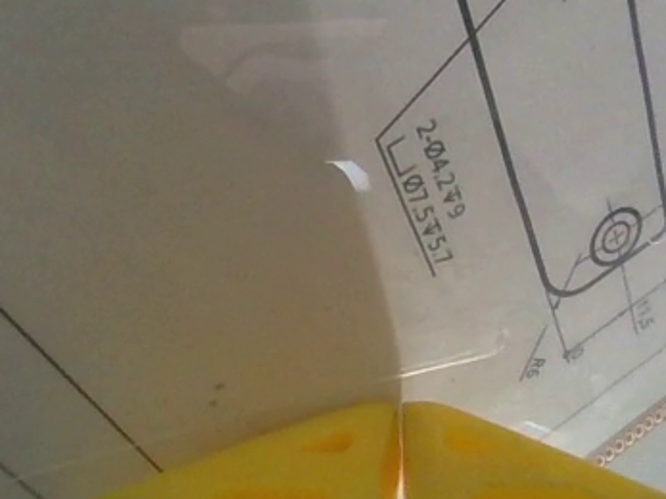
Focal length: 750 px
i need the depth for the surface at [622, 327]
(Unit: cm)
10.6 centimeters, roughly.
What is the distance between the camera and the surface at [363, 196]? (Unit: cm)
Approximately 7.6 centimeters.
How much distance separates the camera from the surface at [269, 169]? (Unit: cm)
Somewhere near 7.0 centimeters.
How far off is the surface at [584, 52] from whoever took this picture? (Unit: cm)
I'd estimate 8.0 centimeters.
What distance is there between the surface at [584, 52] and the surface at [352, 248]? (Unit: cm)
My estimate is 3.3 centimeters.
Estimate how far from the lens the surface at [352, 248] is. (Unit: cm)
Looks like 7.8 centimeters.
